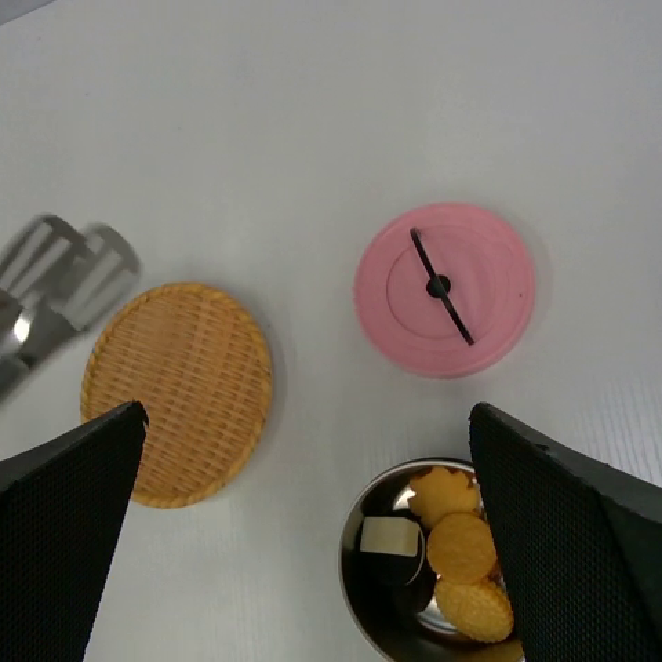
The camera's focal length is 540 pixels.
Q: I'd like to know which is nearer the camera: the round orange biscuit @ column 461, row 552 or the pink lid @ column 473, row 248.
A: the round orange biscuit
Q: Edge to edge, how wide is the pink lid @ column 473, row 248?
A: 12.1 cm
